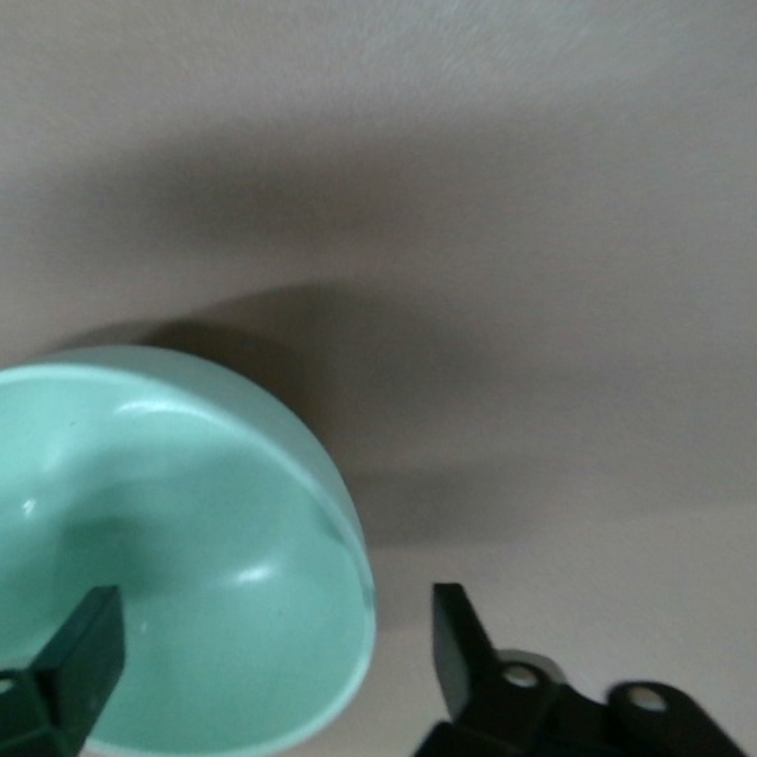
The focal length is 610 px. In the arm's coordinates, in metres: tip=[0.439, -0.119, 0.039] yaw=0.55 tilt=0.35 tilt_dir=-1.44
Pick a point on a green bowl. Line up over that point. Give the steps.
Green bowl: pixel (125, 521)
Spot straight below the gripper: (299, 516)
Offset right in the picture ~ -0.061 m
Offset up in the picture ~ -0.008 m
Picture right, in the arm's axes = (cos(yaw), sin(yaw)) = (cos(0.55), sin(0.55)) = (0.853, 0.523)
Picture up, in the arm's axes = (-sin(yaw), cos(yaw)) = (-0.523, 0.853)
Move = offset right * picture right + offset up * picture up = -0.061 * (0.853, 0.523) + (-0.008) * (-0.523, 0.853) = (-0.048, -0.039) m
Target = tip + move = (0.439, -0.119) + (-0.048, -0.039) = (0.391, -0.158) m
Distance to move = sqrt((-0.048)**2 + (-0.039)**2) = 0.062 m
Lined up already (within 0.02 m)? 0.062 >= 0.02, so no
